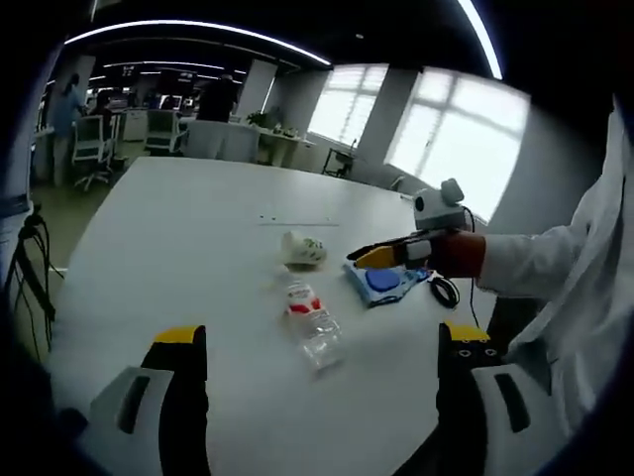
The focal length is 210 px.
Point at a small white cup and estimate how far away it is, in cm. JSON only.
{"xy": [300, 250], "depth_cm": 39.6}
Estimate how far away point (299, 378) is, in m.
0.22
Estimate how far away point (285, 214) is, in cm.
61.8
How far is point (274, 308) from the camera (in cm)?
31.2
